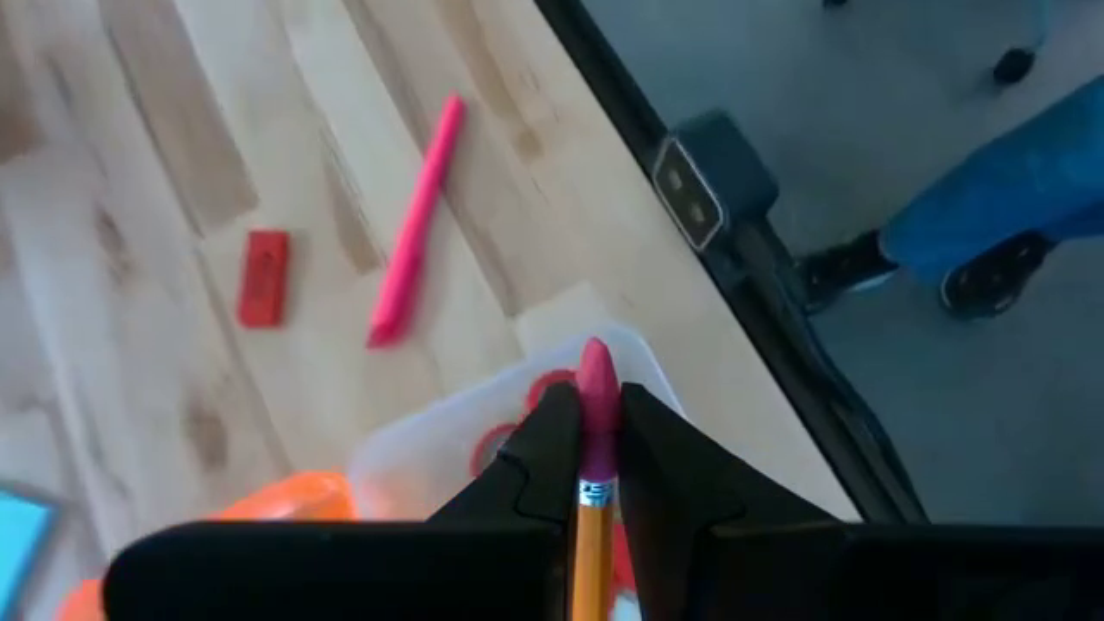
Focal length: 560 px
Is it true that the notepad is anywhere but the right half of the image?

Yes

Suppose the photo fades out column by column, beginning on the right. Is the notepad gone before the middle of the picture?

No

